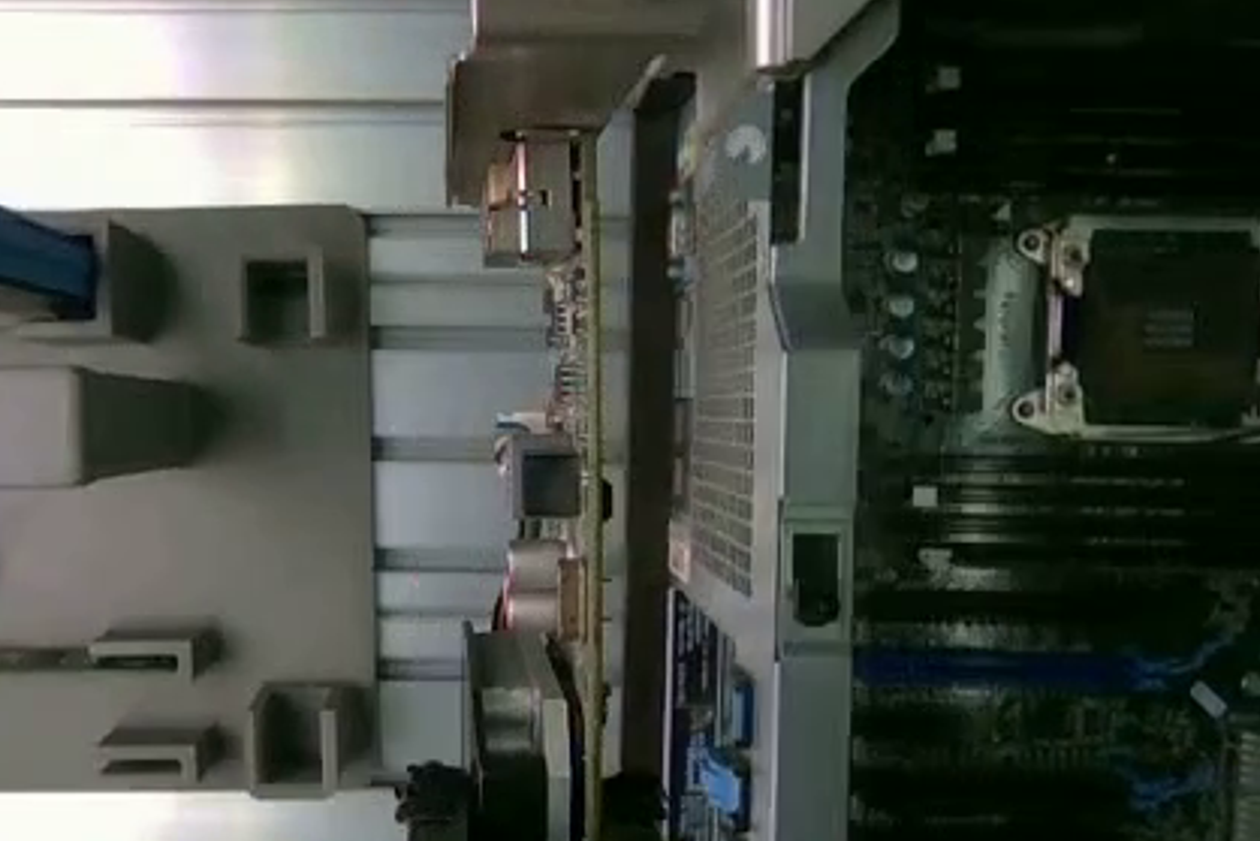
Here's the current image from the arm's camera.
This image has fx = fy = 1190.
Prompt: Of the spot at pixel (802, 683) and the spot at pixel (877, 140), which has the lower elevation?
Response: The spot at pixel (877, 140)

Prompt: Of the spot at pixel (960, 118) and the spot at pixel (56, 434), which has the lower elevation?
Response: The spot at pixel (960, 118)

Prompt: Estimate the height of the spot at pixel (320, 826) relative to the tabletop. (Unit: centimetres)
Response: 0.0 cm

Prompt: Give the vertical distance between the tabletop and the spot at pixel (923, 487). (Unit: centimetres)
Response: 1.6 cm

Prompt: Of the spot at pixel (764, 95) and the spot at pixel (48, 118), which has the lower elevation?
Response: The spot at pixel (48, 118)

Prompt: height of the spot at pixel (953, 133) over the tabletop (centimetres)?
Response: 3.2 cm

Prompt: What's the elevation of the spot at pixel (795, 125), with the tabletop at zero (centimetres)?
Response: 14.9 cm

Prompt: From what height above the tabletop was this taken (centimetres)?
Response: 42.3 cm

